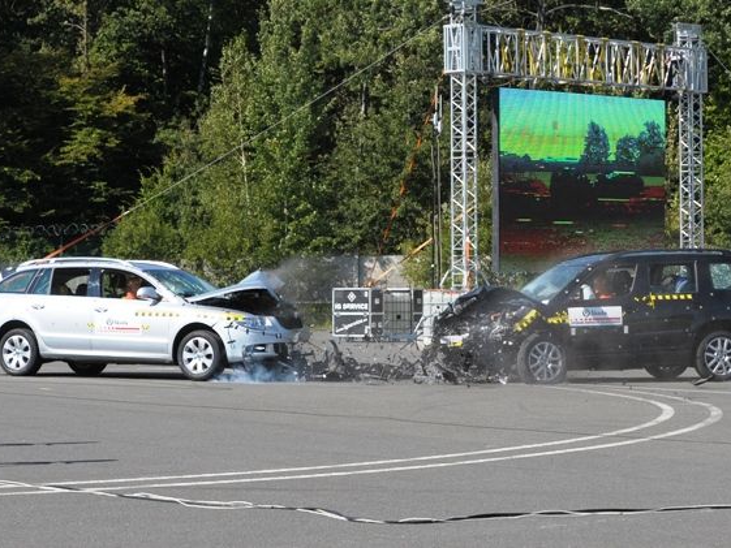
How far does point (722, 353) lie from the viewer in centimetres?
2071

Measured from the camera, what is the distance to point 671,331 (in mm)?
20552

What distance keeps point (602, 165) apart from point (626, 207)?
3.93 ft

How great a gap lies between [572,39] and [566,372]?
55.6 ft

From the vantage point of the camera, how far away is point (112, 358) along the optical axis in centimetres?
2092

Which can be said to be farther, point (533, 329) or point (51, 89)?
point (51, 89)

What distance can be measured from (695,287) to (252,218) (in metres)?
29.9

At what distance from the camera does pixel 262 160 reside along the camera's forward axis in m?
54.3

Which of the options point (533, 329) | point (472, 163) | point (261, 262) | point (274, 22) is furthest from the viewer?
point (274, 22)

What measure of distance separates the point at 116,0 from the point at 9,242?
73.2 ft

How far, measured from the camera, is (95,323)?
2092cm

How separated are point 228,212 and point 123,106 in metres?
14.0

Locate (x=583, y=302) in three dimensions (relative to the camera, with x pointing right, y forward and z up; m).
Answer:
(2.96, 20.30, -0.39)

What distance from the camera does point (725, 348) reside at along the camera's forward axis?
68.1 feet

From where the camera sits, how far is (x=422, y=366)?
20.6 m

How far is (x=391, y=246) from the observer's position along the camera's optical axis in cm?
5688

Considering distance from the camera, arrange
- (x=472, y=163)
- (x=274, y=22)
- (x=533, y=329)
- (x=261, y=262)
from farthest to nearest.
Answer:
1. (x=274, y=22)
2. (x=261, y=262)
3. (x=472, y=163)
4. (x=533, y=329)

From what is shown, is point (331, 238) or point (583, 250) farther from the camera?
point (331, 238)

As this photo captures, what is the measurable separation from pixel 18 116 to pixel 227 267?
55.0 ft

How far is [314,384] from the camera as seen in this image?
20.4 metres

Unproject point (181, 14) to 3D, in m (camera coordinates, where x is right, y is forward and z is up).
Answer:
(-8.27, 67.09, 11.67)

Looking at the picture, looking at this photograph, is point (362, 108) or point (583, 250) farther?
point (362, 108)

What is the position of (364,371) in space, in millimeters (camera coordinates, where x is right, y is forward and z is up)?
(-19, 21172, -1387)
